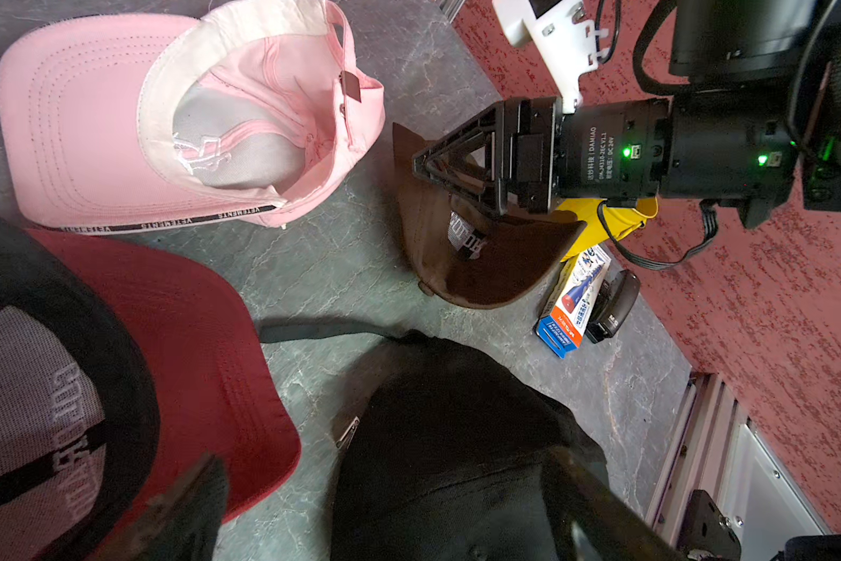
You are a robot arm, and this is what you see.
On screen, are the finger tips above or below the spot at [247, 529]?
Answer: above
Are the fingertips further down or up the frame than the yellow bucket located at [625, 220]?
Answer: down
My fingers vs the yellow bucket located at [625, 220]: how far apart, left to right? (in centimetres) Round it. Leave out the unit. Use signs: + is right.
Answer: +27
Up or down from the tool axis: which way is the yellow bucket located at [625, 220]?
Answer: down
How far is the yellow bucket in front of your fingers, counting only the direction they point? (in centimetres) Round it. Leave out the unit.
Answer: 32
